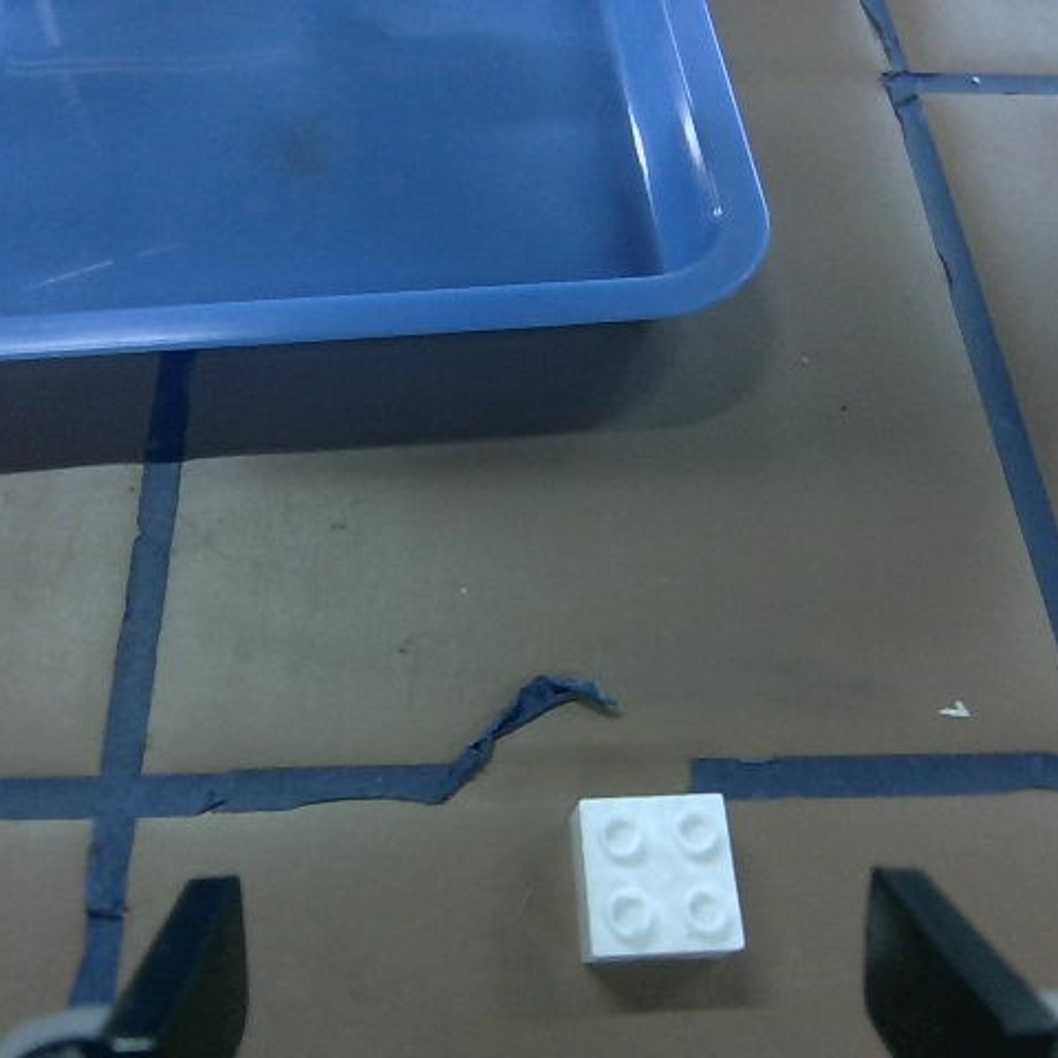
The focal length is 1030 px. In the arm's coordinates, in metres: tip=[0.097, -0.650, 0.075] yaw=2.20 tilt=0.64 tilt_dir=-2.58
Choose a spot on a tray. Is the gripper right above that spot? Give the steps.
Tray: pixel (69, 177)
Going straight down, the gripper lands at: (515, 966)
Offset right in the image ≈ -0.138 m
Offset up in the image ≈ 0.237 m
Image right, in the arm's axes = (cos(yaw), sin(yaw)) = (cos(2.20), sin(2.20)) = (-0.589, 0.808)
Image up, in the arm's axes = (-sin(yaw), cos(yaw)) = (-0.808, -0.589)
Move = offset right × image right + offset up × image up = -0.138 × (-0.589, 0.808) + 0.237 × (-0.808, -0.589) = (-0.110, -0.251) m
Goal = tip + move = (0.097, -0.650) + (-0.110, -0.251) = (-0.013, -0.901) m
Distance to move = √((-0.110)² + (-0.251)²) = 0.274 m
Lined up (within 0.02 m)? 0.274 ≥ 0.02, so no
